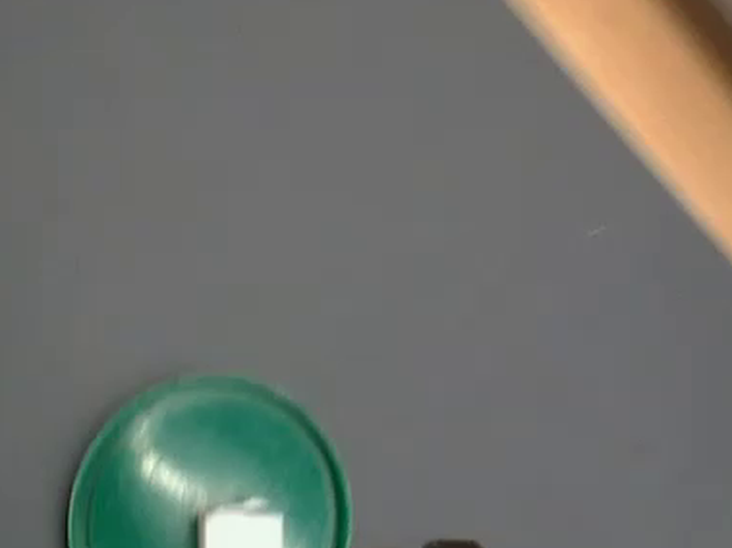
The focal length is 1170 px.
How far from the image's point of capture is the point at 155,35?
41.2 centimetres

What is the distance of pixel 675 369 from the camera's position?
17.69 inches

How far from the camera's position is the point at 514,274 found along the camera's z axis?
435 mm

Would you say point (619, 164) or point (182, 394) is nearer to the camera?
point (182, 394)

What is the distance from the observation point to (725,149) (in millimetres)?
490

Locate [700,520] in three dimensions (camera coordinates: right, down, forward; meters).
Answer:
(0.124, 0.092, 0.437)

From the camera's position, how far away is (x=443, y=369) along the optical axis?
1.363 feet

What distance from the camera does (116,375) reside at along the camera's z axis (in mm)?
378

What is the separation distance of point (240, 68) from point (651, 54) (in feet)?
0.579

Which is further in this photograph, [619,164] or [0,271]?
[619,164]

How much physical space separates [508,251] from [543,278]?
0.017 meters

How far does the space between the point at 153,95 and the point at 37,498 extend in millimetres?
141

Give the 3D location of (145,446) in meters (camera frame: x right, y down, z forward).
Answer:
(-0.070, 0.055, 0.371)

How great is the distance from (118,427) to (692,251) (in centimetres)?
23.5

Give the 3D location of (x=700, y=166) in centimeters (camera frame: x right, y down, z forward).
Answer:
(13.6, -4.3, 48.3)

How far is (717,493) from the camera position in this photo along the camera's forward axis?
0.442 metres

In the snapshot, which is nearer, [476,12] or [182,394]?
[182,394]

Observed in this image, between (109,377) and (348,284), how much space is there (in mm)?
89

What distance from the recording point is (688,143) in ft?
1.586

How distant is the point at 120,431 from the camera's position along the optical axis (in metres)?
0.370

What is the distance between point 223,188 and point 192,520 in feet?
0.373
